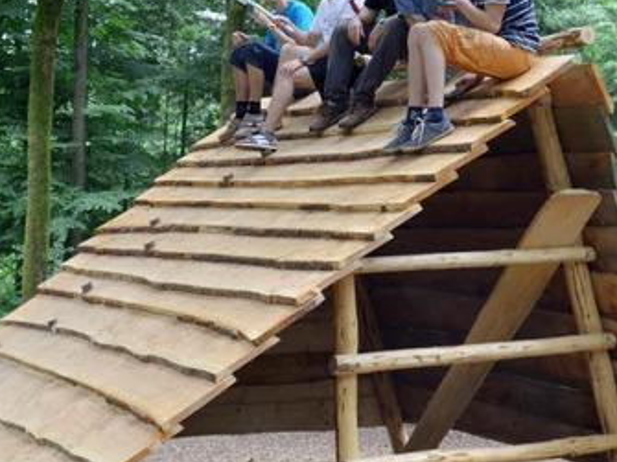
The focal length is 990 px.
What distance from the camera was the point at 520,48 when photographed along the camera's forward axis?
5.48 m

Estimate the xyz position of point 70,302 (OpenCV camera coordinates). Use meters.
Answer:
(-1.57, 0.47, 6.44)

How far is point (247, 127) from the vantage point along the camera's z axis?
23.3 ft

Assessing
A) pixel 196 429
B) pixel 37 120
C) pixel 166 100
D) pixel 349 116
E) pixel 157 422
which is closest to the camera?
pixel 157 422

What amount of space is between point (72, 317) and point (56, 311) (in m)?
0.34

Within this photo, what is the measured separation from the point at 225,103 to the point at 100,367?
857 centimetres

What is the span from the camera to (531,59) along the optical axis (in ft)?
18.1

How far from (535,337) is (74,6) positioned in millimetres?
12921

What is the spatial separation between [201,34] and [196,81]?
1.27 m

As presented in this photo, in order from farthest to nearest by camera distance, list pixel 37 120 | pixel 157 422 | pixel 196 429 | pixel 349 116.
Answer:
pixel 37 120 > pixel 196 429 > pixel 349 116 > pixel 157 422

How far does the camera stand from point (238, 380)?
25.0ft

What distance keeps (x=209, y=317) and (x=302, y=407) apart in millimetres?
3129

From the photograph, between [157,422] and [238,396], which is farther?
[238,396]

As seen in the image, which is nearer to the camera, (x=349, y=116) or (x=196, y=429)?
(x=349, y=116)

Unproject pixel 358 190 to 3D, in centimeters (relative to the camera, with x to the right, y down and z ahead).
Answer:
(26, -21, 530)

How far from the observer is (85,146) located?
17.3 metres

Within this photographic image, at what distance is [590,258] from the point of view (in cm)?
585

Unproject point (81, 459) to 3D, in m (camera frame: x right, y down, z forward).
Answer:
(-1.01, 1.02, 4.34)

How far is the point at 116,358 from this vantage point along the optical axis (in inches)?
204

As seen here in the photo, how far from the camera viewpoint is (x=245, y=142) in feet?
21.9

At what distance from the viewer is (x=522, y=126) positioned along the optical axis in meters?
6.15

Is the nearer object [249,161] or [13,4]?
[249,161]

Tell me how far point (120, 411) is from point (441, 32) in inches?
99.8
